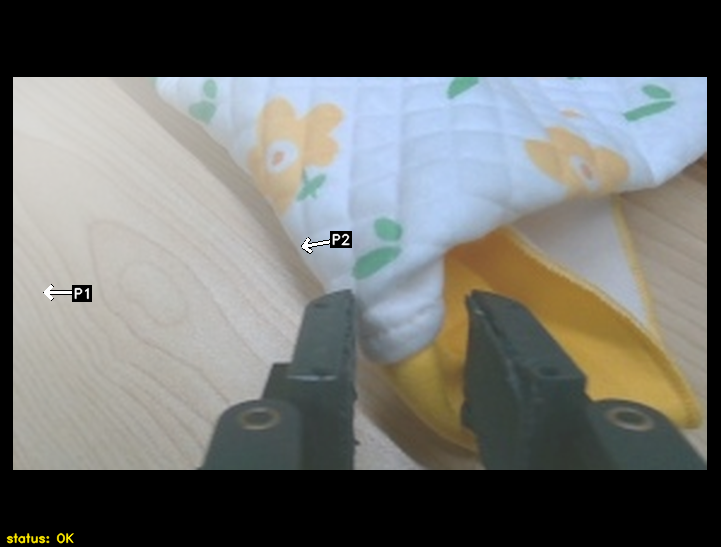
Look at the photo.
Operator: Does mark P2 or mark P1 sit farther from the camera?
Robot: mark P1
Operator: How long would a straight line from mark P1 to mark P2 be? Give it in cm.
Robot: 7.8 centimeters
